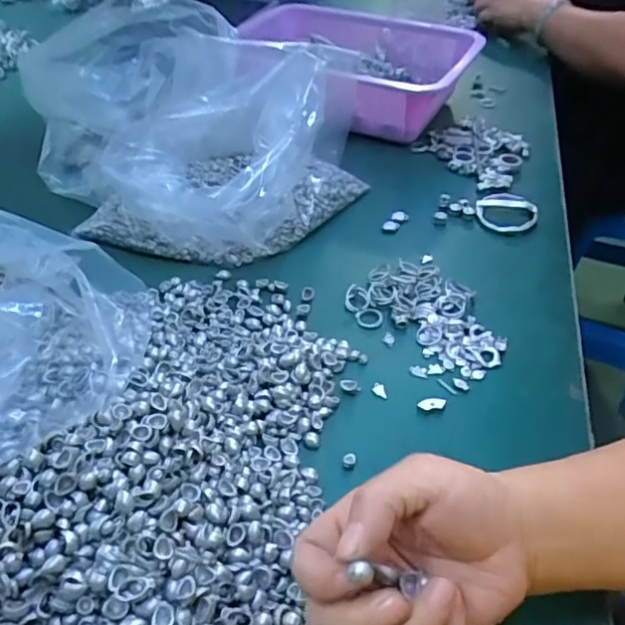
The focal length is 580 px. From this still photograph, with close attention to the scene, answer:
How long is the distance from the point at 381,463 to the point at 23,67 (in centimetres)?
50.2

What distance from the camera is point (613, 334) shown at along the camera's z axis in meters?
1.152

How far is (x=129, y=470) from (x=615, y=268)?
1.334 meters

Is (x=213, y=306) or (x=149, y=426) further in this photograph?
(x=213, y=306)

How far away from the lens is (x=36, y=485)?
0.307 m

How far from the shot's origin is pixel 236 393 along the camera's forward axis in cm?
39.4

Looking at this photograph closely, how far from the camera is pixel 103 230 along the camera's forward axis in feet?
1.764

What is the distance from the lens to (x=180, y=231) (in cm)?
50.7

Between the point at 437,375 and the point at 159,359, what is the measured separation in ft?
0.660

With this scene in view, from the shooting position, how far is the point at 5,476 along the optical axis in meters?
0.311

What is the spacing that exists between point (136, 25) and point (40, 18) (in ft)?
1.853

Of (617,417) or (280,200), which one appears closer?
(280,200)

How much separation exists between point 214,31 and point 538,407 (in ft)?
1.620

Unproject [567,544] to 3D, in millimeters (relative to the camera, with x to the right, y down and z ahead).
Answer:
(120, 110, 273)

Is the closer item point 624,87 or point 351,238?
point 351,238

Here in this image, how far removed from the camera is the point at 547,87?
0.749 m

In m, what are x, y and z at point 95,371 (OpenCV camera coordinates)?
(-0.140, 0.038, 0.372)

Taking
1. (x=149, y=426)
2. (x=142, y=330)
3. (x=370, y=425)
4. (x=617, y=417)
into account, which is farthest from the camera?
(x=617, y=417)

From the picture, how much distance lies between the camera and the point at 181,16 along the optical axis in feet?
1.995

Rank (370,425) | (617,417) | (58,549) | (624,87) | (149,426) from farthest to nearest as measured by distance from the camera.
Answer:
(617,417), (624,87), (370,425), (149,426), (58,549)

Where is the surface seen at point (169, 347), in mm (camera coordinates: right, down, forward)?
(-104, 26, 422)

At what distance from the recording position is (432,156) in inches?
25.73

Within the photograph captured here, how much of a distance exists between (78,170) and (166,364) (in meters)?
0.342
